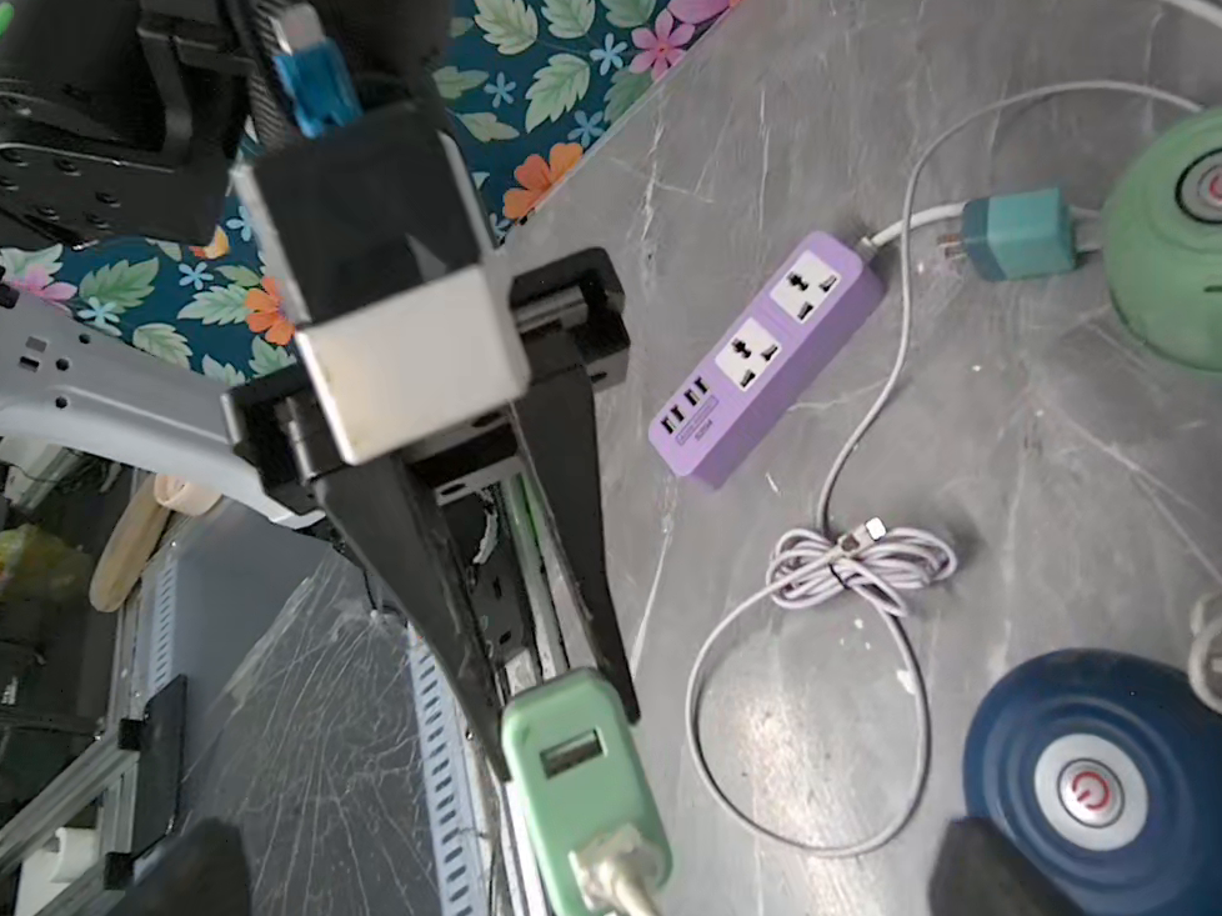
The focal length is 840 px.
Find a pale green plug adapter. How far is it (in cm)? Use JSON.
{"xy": [570, 752], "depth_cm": 17.8}
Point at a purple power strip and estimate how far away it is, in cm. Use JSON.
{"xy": [795, 325], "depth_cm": 49.1}
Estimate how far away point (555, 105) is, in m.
0.780
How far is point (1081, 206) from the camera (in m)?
0.438
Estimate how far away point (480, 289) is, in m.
0.128
